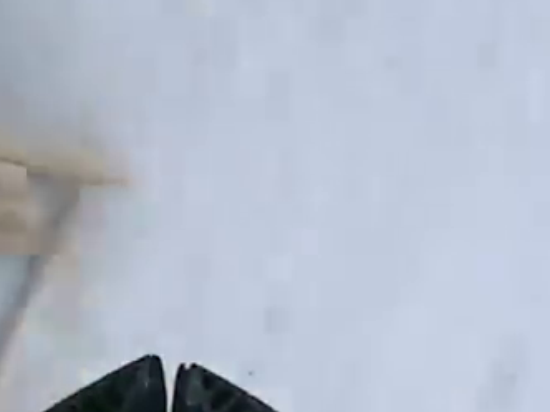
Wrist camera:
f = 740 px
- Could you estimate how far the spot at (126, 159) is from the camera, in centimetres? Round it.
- about 16 centimetres
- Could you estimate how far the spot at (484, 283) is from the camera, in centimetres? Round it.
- about 19 centimetres
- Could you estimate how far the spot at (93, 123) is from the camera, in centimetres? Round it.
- about 15 centimetres
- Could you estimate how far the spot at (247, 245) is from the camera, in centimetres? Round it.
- about 17 centimetres
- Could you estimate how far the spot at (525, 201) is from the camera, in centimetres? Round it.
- about 18 centimetres
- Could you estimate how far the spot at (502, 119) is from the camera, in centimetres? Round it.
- about 18 centimetres
